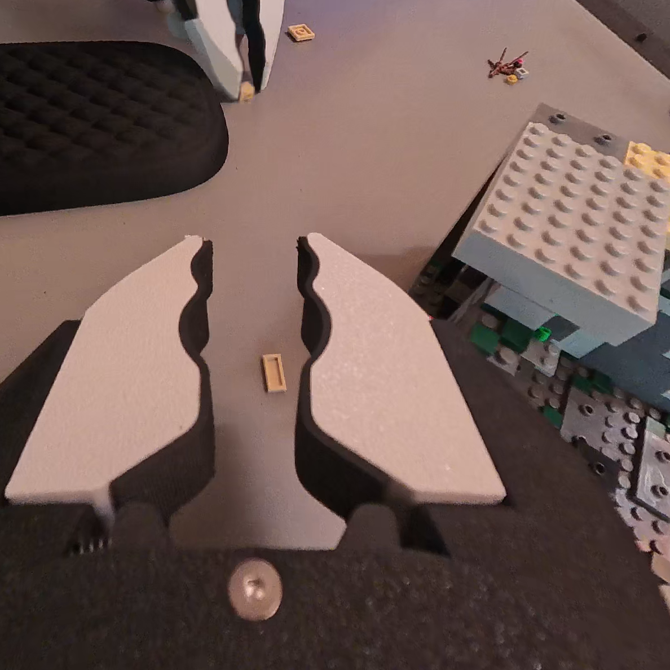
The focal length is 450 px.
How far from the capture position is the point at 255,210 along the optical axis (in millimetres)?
238

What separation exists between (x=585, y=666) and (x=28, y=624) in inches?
2.19

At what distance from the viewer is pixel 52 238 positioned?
0.641ft

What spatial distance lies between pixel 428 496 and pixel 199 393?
38 mm

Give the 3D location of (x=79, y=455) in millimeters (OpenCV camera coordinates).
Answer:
(-39, 18, 65)

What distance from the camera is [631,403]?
9.38 inches

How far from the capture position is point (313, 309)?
0.329 ft

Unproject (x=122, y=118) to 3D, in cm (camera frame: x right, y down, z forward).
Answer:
(-11.7, -11.9, 21.6)

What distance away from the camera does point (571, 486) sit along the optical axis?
0.245ft

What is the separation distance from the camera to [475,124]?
12.79 inches

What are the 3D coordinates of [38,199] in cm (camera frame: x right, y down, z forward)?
(-14.7, -6.7, 19.3)

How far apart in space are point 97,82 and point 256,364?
7.47 inches

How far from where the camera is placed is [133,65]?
239 millimetres

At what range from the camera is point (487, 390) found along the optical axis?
87mm

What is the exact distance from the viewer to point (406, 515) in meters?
0.07

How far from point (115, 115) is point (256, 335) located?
0.479 ft
